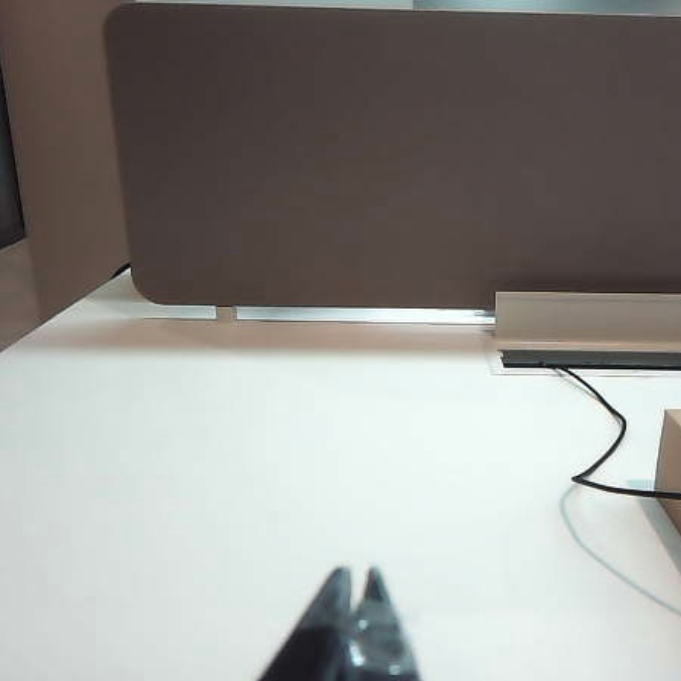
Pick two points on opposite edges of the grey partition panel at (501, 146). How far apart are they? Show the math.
Real size ≈ 29.4 cm
Edges: (499, 291), (504, 15)
Apparent size = √((504 - 499)² + (291 - 15)²) = 276 px
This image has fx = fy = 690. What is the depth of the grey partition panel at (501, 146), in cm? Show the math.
Distance = focal length · real size / apparent size = 690 · 29.4 / 276 = 73.5 cm
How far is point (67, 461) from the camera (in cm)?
51.1
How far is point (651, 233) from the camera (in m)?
0.779
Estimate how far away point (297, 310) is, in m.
0.854
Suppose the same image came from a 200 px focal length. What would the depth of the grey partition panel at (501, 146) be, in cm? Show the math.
Distance = focal length · real size / apparent size = 200 · 29.4 / 276 = 21.3 cm
